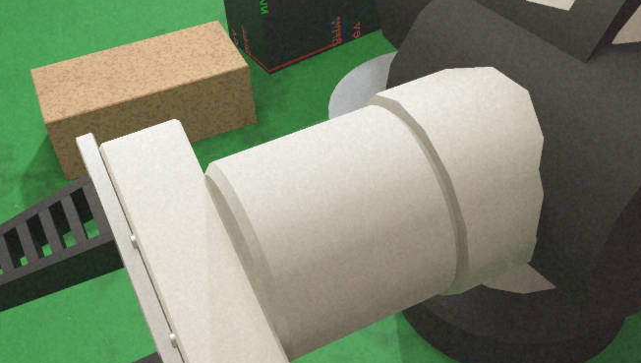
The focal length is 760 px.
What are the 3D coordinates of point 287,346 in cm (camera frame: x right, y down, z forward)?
(-1.0, 5.0, 22.9)

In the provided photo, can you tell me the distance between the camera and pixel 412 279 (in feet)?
0.771

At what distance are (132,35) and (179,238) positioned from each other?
432 mm

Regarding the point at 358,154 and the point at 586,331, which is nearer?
the point at 358,154

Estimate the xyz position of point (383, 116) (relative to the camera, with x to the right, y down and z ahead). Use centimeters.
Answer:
(2.1, -2.1, 24.5)

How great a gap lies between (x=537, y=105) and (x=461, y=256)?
2.13 inches

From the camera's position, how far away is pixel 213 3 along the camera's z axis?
0.662 m

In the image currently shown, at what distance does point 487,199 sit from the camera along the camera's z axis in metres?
0.233

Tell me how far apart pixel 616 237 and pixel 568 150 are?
0.099 ft

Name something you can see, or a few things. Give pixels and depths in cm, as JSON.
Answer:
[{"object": "box", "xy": [145, 90], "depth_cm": 48.7}]

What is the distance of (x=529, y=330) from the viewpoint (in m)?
0.351

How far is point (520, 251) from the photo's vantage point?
24.9cm

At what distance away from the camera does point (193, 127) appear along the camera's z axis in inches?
20.27

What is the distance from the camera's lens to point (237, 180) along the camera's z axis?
0.227 m

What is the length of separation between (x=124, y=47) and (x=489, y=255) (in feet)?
1.186

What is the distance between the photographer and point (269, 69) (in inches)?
22.59
